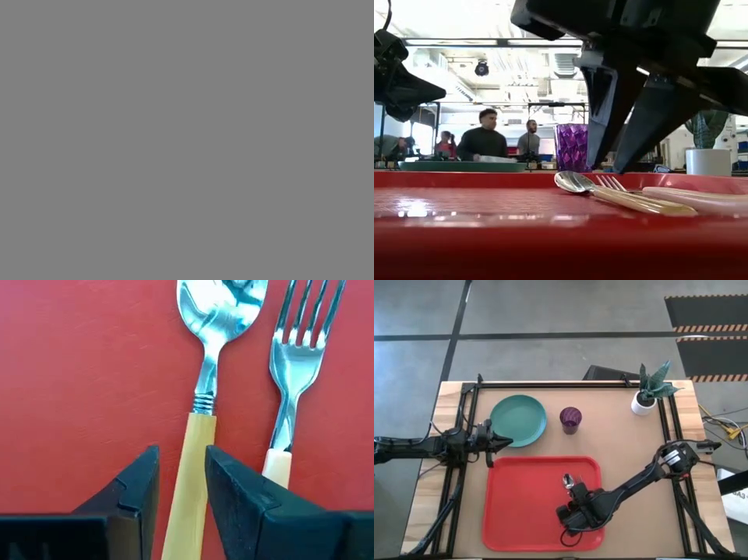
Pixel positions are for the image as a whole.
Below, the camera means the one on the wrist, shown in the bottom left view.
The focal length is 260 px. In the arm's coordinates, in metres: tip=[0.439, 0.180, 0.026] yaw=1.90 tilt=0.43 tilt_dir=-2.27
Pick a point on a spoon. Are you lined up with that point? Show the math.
Spoon: pixel (217, 320)
Going straight down, the gripper lands at: (194, 455)
Error right in the picture ~ 0.010 m
Error up in the picture ~ 0.067 m
Picture right, in the arm's axes = (cos(yaw), sin(yaw)) = (cos(1.90), sin(1.90)) = (-0.323, 0.946)
Picture up, in the arm's axes = (-sin(yaw), cos(yaw)) = (-0.946, -0.323)
Move = error right * picture right + error up * picture up = 0.010 * (-0.323, 0.946) + 0.067 * (-0.946, -0.323) = (-0.067, -0.012) m
New position = tip + move = (0.439, 0.180) + (-0.067, -0.012) = (0.372, 0.168) m
Length of the move = sqrt((-0.067)**2 + (-0.012)**2) = 0.068 m
Lined up (within 0.02 m)? 0.068 >= 0.02, so no
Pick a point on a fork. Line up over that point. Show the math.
Fork: pixel (301, 345)
Going straight down, the gripper lands at: (194, 455)
Error right in the picture ~ 0.051 m
Error up in the picture ~ 0.054 m
Picture right, in the arm's axes = (cos(yaw), sin(yaw)) = (cos(1.90), sin(1.90)) = (-0.323, 0.946)
Picture up, in the arm's axes = (-sin(yaw), cos(yaw)) = (-0.946, -0.323)
Move = error right * picture right + error up * picture up = 0.051 * (-0.323, 0.946) + 0.054 * (-0.946, -0.323) = (-0.068, 0.031) m
New position = tip + move = (0.439, 0.180) + (-0.068, 0.031) = (0.371, 0.211) m
Length of the move = sqrt((-0.068)**2 + 0.031**2) = 0.075 m
Lined up already (within 0.02 m)? 0.075 >= 0.02, so no
